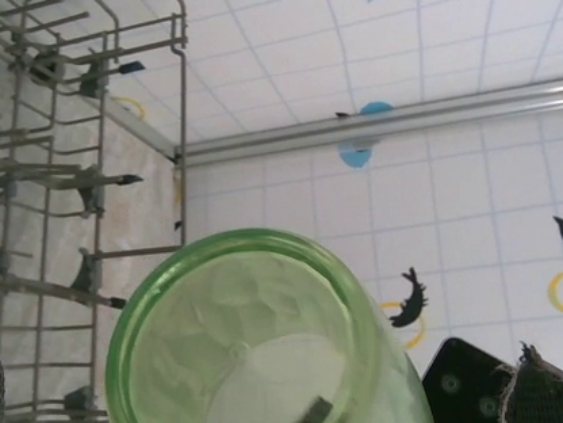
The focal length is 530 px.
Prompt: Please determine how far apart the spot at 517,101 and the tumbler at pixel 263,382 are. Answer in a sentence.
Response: The Euclidean distance from the spot at 517,101 to the tumbler at pixel 263,382 measures 73 centimetres.

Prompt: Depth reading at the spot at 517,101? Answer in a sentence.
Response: The spot at 517,101 has a depth from the camera of 73 centimetres.

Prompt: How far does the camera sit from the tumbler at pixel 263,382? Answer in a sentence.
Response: In camera coordinates, the tumbler at pixel 263,382 has a depth of 11 centimetres.

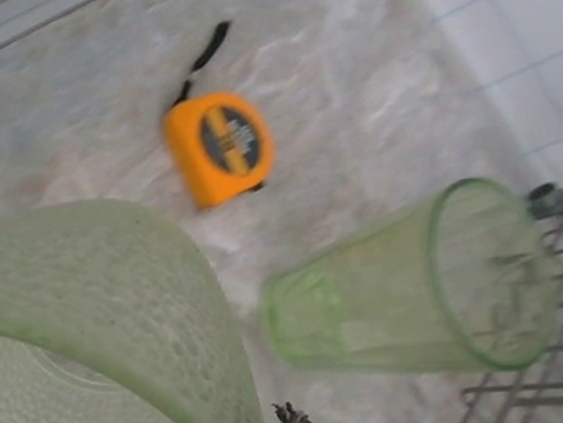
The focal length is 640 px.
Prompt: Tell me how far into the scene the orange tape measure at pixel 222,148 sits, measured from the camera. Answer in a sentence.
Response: The orange tape measure at pixel 222,148 sits 36 centimetres from the camera.

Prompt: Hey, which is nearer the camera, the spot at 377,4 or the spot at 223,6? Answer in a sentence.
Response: Of the two, the spot at 377,4 and the spot at 223,6, the one nearest the camera is the spot at 223,6.

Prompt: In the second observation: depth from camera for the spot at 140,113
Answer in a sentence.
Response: The distance from the camera to the spot at 140,113 is 36 centimetres.

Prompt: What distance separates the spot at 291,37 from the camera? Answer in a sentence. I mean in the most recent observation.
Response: Looking through the camera, the spot at 291,37 is about 44 centimetres away.

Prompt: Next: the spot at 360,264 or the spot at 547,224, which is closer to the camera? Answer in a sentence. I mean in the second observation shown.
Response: Checking the spot at 360,264 against the spot at 547,224, the one with less depth is the spot at 360,264.

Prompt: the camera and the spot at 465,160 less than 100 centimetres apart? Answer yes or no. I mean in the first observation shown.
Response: Yes

